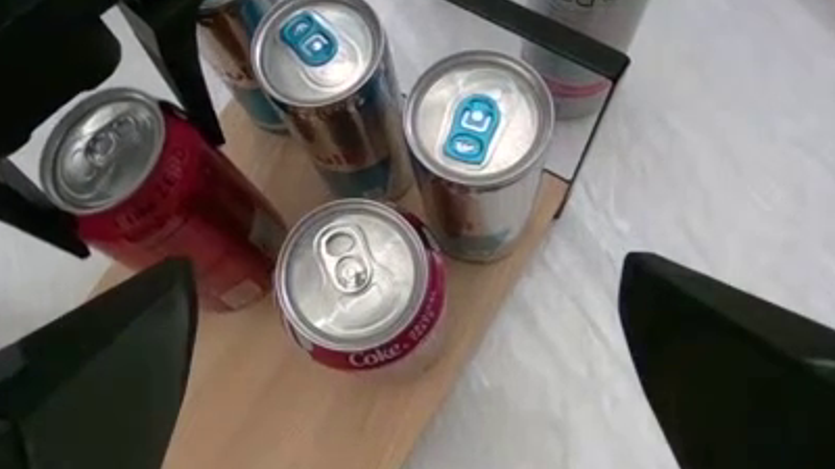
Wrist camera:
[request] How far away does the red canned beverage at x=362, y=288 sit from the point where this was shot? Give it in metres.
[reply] 0.237 meters.
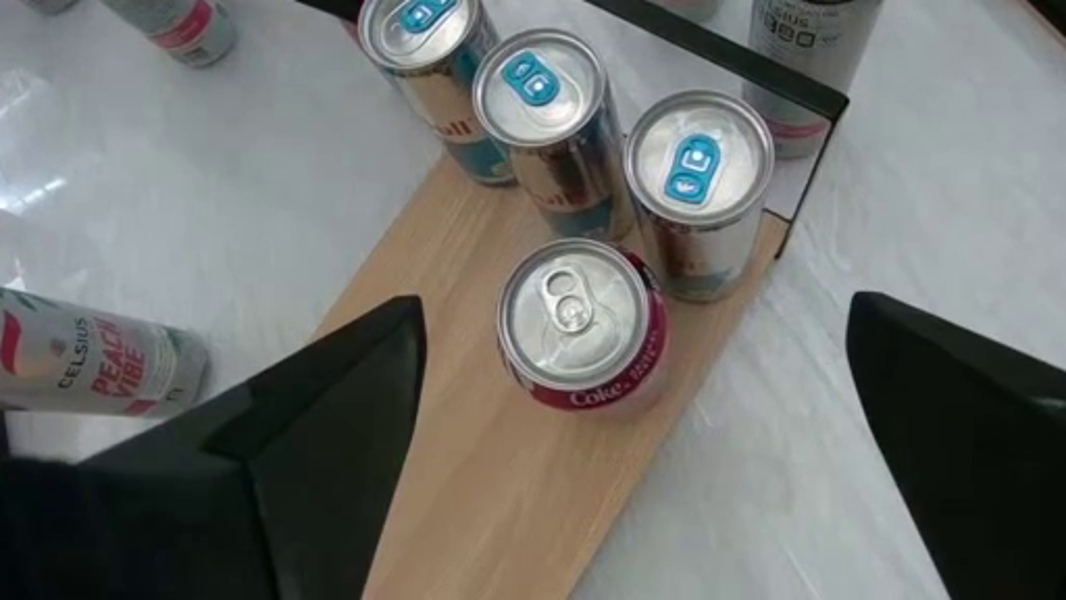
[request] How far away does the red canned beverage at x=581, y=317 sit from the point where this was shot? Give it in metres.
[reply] 0.238 meters.
